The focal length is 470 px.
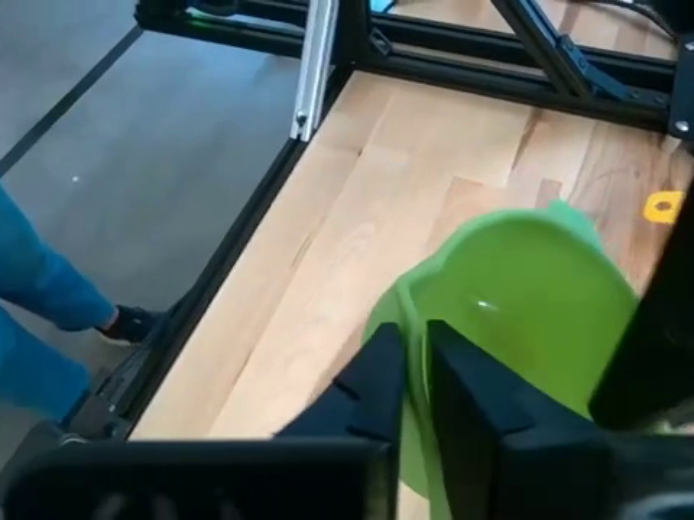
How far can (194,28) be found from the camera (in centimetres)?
55.3

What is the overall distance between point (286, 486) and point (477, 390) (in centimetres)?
4.3

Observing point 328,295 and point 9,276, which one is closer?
point 328,295

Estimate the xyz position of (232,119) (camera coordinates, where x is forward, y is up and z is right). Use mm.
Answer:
(1654, 490, -397)

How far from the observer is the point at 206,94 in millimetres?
1777

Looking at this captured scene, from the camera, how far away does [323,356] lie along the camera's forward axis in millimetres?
340

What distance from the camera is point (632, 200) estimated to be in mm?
371

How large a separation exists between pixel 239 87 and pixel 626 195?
5.185 feet

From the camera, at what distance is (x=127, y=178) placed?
1602 mm

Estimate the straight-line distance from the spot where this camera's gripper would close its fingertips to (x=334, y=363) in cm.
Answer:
23.5

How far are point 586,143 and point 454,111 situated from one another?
0.404ft

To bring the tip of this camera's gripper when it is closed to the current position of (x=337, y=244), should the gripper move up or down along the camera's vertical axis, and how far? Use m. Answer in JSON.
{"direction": "up", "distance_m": 0.031}

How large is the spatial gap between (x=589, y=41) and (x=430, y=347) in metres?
0.504

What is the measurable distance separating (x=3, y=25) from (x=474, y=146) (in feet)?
8.673

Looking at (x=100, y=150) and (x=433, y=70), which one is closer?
(x=433, y=70)

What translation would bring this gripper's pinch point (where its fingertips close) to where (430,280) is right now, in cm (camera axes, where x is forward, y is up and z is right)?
(0.7, 1.4, 0.4)

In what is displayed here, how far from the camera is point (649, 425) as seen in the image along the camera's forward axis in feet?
0.388

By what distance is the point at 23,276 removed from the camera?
35.52 inches

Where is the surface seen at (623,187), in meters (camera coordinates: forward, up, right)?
(0.379, 0.061, 0.232)

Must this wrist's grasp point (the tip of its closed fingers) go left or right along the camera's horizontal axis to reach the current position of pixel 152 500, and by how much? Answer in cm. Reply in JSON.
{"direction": "left", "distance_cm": 3.1}

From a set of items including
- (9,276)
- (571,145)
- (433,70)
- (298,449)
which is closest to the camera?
(298,449)

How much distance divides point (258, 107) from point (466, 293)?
1.645 m

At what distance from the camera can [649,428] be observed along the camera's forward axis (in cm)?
11.9

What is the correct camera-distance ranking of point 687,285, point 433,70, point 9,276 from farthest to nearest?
point 9,276 → point 433,70 → point 687,285

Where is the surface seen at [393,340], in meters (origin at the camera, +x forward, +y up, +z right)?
(0.092, -0.016, 0.009)

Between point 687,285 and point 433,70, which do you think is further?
point 433,70

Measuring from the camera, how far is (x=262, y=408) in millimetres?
326
